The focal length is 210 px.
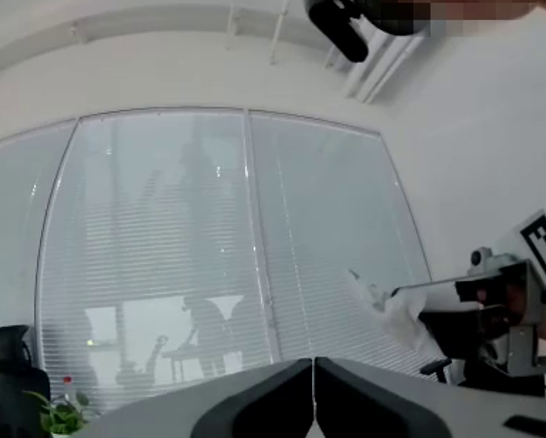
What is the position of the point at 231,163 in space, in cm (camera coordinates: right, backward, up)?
(-23.3, -122.8, 31.3)

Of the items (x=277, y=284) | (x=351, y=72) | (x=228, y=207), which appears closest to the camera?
(x=277, y=284)

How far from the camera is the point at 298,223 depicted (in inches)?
44.92

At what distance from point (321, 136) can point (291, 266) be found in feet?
3.174

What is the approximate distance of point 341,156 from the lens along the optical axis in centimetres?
144.0

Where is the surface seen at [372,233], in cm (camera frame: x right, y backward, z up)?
(60.5, -121.7, -7.4)

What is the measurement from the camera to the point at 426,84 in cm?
134.0

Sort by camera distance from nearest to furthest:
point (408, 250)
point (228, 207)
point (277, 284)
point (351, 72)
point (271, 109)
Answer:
point (277, 284)
point (228, 207)
point (408, 250)
point (271, 109)
point (351, 72)

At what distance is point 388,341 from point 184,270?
110.8cm

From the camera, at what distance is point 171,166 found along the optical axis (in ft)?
3.768

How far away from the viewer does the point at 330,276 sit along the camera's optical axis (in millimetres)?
1040

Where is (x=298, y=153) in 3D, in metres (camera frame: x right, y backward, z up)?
(0.154, -1.359, 0.419)

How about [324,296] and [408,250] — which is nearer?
[324,296]

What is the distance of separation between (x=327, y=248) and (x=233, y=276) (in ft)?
1.656

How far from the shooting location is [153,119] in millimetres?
1267

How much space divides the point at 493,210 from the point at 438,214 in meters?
0.371

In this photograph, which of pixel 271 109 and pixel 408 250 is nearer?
pixel 408 250

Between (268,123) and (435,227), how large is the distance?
1.319m

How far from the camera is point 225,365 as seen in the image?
0.773 m

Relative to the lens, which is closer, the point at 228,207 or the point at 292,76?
the point at 228,207

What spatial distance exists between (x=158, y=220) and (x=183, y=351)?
1.983ft

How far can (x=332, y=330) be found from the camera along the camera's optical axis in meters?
0.914

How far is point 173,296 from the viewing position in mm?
872
